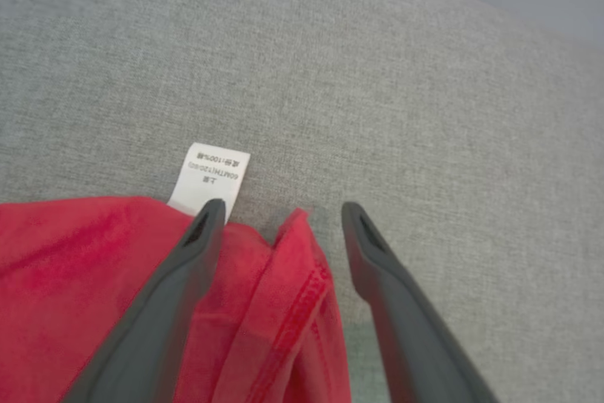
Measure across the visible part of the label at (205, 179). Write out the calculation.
Real span ≈ 2.5 cm
Opposite edges: (180, 171), (239, 190)
Apparent span = √((239 − 180)² + (190 − 171)²) = 62 px
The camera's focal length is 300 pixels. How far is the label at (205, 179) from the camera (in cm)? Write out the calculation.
Distance from the camera = focal length × real span / apparent span = 300 × 2.5 / 62 = 12.1 cm
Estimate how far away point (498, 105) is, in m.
0.158
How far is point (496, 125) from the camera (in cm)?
15.5
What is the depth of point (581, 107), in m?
0.173
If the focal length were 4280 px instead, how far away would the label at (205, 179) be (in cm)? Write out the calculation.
Distance from the camera = focal length × real span / apparent span = 4280 × 2.5 / 62 = 172.6 cm
